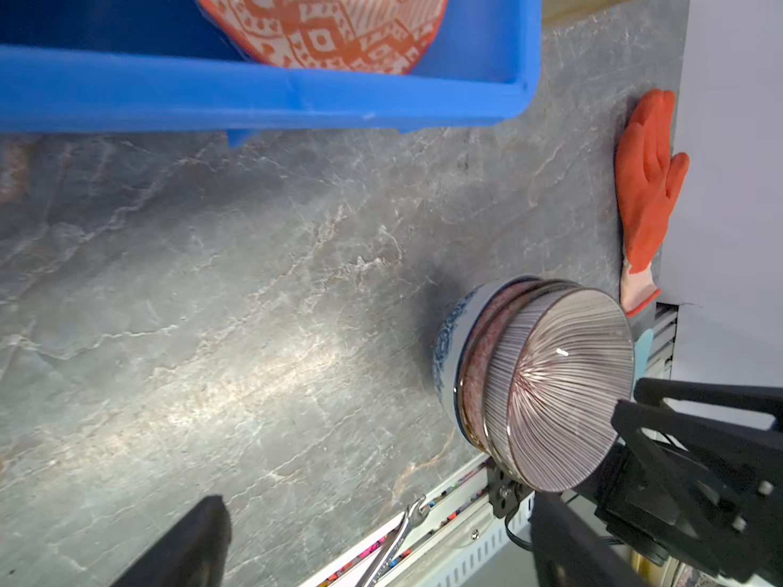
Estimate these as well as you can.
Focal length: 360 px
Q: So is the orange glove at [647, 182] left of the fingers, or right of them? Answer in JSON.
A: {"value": "right"}
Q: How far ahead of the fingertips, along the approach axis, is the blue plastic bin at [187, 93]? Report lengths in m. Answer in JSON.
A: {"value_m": 0.037}
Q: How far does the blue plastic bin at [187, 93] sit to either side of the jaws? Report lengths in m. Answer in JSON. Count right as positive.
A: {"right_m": -0.043}
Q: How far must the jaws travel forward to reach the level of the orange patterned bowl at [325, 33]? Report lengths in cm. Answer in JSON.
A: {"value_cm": 14.8}
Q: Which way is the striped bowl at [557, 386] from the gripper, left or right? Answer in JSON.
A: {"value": "right"}
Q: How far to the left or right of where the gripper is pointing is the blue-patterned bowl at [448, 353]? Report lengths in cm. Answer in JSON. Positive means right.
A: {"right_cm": 5.0}
